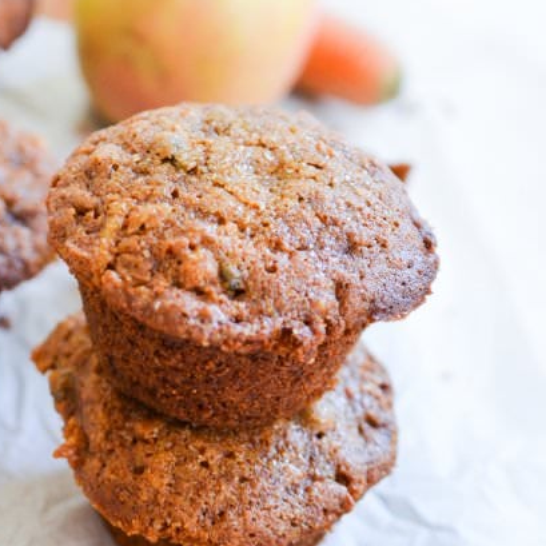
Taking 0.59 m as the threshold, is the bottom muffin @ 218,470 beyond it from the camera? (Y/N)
N
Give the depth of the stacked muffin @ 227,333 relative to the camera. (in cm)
I'd say 26.8 cm.
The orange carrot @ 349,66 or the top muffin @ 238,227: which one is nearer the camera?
It's the top muffin.
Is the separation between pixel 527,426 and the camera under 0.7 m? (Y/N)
Y
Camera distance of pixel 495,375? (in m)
The camera is 0.390 m from pixel 495,375.
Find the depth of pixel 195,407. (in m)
0.291 m, roughly.
